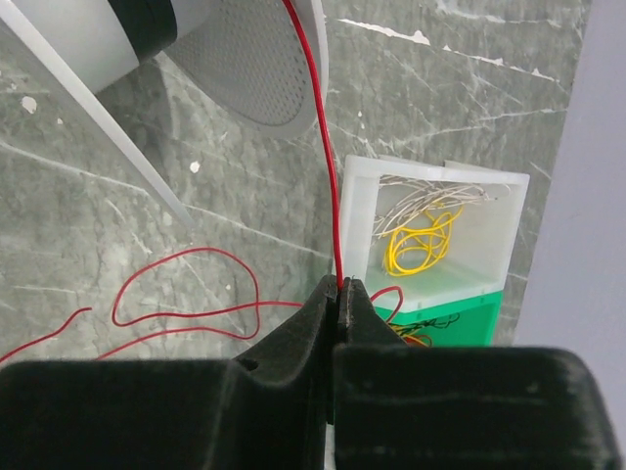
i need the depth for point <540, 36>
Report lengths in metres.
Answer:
0.456
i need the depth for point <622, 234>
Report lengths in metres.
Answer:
0.487
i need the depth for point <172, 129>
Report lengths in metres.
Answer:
0.289
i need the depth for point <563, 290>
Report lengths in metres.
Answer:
0.555
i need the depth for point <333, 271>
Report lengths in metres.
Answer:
0.374
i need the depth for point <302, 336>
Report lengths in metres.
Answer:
0.089
